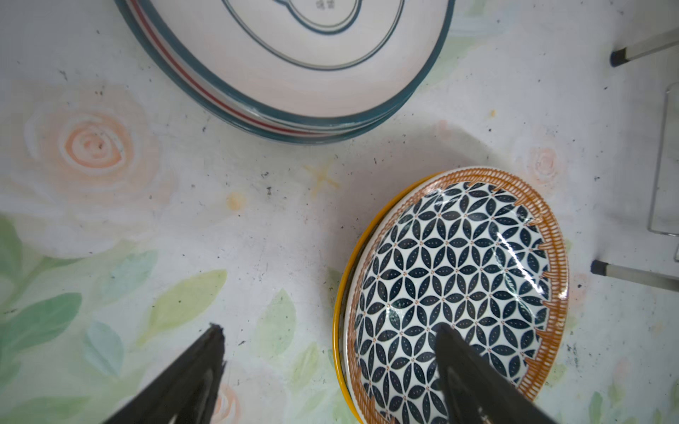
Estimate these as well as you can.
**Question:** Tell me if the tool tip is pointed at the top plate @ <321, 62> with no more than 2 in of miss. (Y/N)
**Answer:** N

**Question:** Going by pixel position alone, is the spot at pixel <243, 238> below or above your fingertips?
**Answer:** above

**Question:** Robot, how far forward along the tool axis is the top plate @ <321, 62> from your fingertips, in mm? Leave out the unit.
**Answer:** 98

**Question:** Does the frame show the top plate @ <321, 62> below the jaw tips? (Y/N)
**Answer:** N

